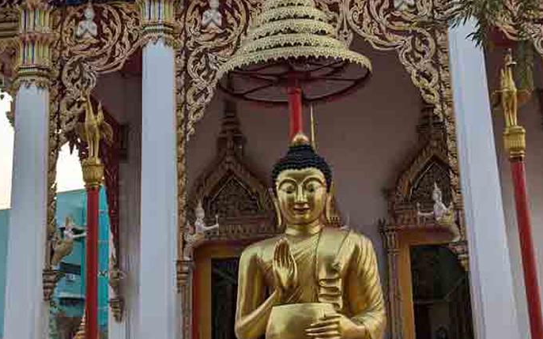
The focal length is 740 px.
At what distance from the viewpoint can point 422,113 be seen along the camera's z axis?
31.1 ft

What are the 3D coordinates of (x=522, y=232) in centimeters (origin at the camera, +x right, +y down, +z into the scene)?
(177, 45, 522)

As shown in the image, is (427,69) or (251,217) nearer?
(427,69)

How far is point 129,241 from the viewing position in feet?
32.8

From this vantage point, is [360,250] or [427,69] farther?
[427,69]

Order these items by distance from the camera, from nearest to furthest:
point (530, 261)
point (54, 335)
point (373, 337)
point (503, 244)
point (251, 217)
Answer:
point (373, 337) < point (530, 261) < point (503, 244) < point (251, 217) < point (54, 335)

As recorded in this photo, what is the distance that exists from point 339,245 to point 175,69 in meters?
3.27

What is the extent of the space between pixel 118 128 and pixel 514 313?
599 centimetres

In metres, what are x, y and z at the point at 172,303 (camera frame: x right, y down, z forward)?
(-0.88, 1.19, 6.63)

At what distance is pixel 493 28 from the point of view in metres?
7.26

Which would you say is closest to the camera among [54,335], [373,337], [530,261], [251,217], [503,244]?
[373,337]

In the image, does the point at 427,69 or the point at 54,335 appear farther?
the point at 54,335

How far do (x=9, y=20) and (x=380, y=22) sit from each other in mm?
3720

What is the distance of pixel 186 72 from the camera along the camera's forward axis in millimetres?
7332

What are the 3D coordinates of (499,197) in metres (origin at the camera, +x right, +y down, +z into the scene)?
(2.02, 0.24, 6.54)

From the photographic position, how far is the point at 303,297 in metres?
4.48

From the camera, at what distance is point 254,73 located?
654 centimetres

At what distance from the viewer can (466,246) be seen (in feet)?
21.6

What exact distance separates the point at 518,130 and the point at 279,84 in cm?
221

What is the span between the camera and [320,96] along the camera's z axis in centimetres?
759

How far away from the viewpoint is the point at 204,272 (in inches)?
375

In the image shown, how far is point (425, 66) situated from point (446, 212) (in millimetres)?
1444

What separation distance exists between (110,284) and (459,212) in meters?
5.04
